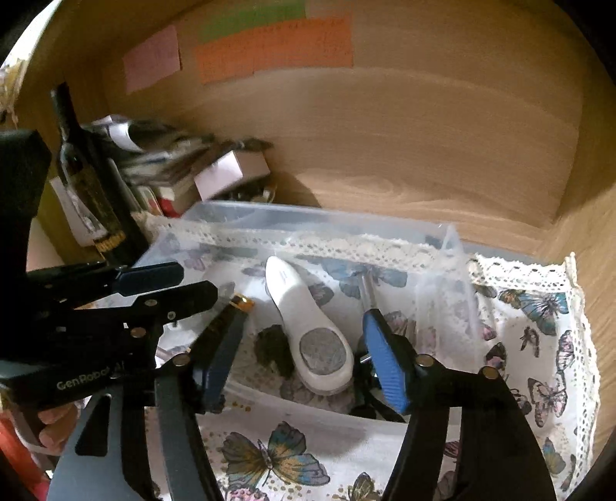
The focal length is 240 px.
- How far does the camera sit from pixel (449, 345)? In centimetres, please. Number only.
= 16.6
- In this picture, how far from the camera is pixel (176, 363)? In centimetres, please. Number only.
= 7.0
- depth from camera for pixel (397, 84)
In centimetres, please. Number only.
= 19.0
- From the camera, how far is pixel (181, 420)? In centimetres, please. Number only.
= 4.7
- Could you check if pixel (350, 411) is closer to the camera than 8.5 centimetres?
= nope
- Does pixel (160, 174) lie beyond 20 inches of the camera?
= nope
